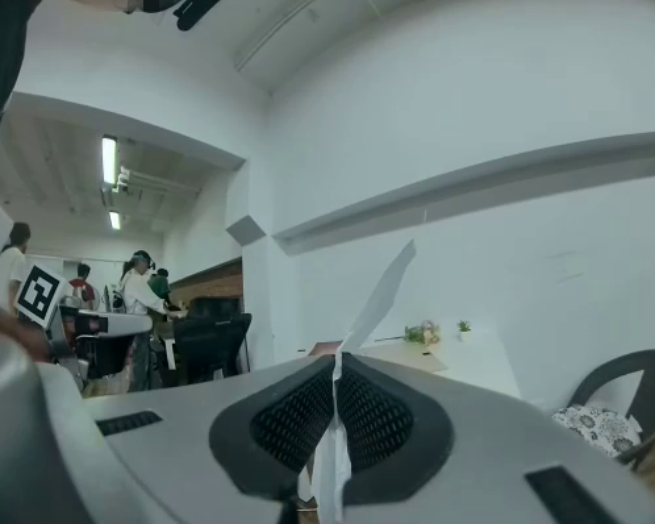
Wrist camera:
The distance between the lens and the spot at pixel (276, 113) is 1.62 m.
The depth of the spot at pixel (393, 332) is 0.99 m.
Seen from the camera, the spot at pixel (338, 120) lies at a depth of 1.13 m.
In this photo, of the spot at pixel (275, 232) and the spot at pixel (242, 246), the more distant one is the spot at pixel (242, 246).
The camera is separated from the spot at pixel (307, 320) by 1.41 m.
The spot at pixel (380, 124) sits 0.94 m from the camera.
